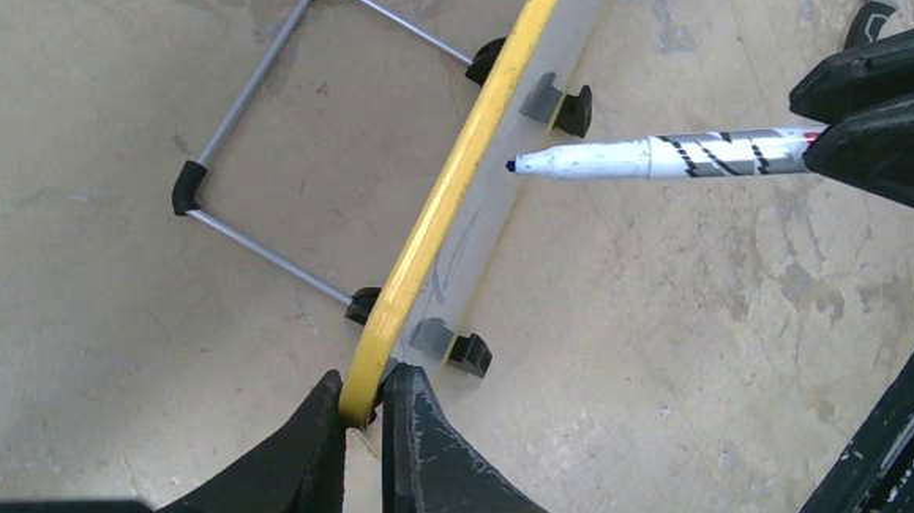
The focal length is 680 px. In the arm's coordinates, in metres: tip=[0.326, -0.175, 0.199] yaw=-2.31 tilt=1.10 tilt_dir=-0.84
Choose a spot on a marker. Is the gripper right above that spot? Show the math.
Marker: at (720, 152)
Where the gripper would land: (376, 379)
Offset right in the image ≈ 0.067 m
Offset up in the image ≈ 0.046 m
Image right, in the arm's axes = (cos(yaw), sin(yaw)) = (cos(-2.31), sin(-2.31)) = (-0.674, -0.739)
Image up, in the arm's axes = (-sin(yaw), cos(yaw)) = (0.739, -0.674)
Move = offset right × image right + offset up × image up = 0.067 × (-0.674, -0.739) + 0.046 × (0.739, -0.674) = (-0.011, -0.081) m
Target = tip + move = (0.326, -0.175) + (-0.011, -0.081) = (0.315, -0.256) m
Distance to move = √((-0.011)² + (-0.081)²) = 0.082 m
Lined up (within 0.02 m)? 0.082 ≥ 0.02, so no
